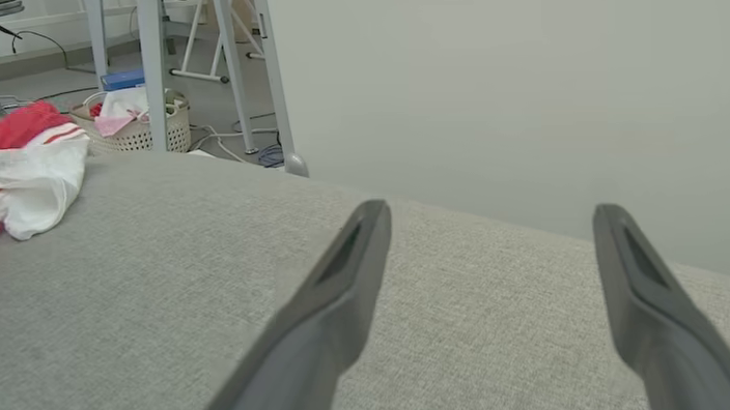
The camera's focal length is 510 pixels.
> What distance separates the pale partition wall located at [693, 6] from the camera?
Around 390 mm
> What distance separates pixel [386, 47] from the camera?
Around 629 mm
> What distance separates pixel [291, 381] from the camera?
Around 75 mm
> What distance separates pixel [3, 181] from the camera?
Around 411 mm
